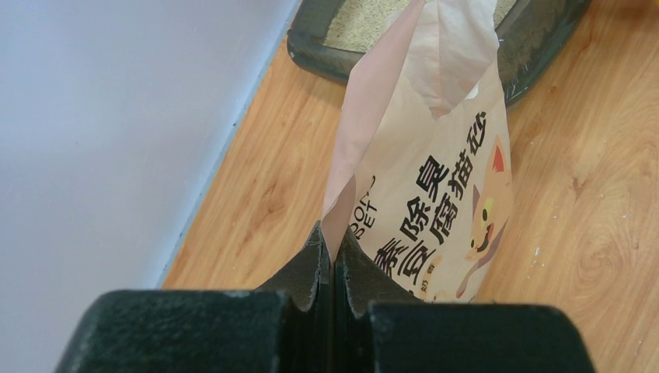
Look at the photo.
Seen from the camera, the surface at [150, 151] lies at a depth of 53.4 centimeters.
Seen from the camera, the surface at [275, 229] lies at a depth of 49.9 centimeters.
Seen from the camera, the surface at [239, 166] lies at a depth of 57.3 centimeters.
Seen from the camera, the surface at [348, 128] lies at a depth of 12.4 centimeters.
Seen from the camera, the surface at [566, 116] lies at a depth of 34.9 centimeters.
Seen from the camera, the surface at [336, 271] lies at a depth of 9.5 centimeters.
